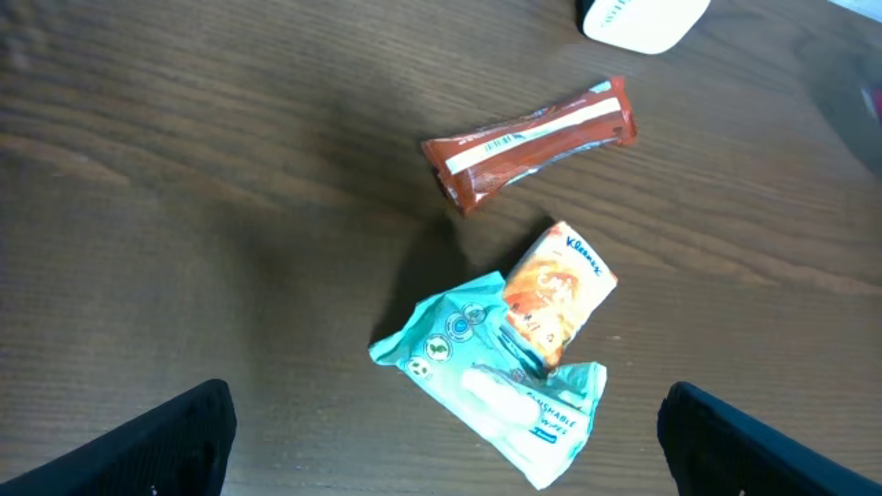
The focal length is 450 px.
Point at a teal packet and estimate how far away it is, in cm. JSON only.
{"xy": [455, 350], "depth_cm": 21.0}
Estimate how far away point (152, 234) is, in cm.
22.1
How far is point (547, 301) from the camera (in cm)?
23.4
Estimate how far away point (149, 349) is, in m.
0.208
